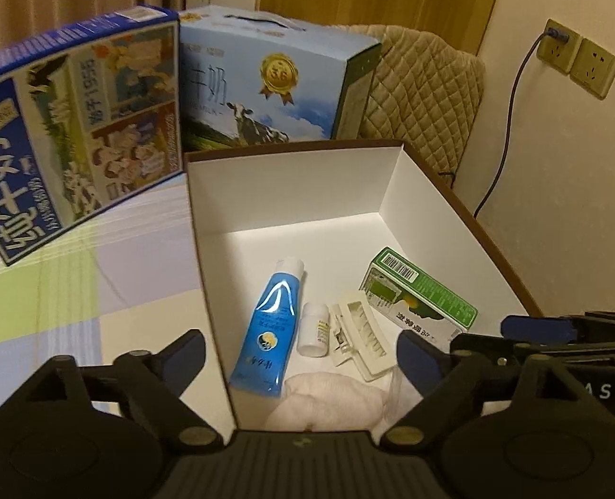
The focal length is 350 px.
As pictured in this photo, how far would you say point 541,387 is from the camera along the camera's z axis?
2.90 inches

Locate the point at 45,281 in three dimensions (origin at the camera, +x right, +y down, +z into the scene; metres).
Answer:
(-0.294, 0.036, 0.319)

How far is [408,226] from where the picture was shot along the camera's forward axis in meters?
0.412

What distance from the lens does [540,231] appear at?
631mm

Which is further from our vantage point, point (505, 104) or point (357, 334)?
point (505, 104)

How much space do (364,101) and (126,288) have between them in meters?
0.362

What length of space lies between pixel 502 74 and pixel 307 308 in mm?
659

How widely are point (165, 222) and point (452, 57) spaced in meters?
0.584

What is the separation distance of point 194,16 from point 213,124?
0.156 m

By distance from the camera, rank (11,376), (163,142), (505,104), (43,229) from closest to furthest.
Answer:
(11,376), (43,229), (163,142), (505,104)

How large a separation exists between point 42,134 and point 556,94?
31.62 inches

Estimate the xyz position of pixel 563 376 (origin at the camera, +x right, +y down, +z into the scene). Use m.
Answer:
(0.069, 0.034, 0.073)

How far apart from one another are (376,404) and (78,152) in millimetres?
390

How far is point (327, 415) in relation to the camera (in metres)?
0.233

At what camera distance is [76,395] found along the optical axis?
2.54 inches

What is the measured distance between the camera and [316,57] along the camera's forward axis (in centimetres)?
31.8

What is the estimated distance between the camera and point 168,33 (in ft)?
1.014

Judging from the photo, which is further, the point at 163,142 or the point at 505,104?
the point at 505,104

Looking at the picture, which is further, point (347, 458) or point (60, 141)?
point (60, 141)

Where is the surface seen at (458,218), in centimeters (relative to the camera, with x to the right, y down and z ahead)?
(14.9, -3.1, 32.7)

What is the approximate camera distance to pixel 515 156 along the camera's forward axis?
0.644 metres

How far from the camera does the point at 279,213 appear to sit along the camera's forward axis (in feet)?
1.335

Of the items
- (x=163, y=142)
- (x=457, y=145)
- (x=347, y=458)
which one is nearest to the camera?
(x=347, y=458)
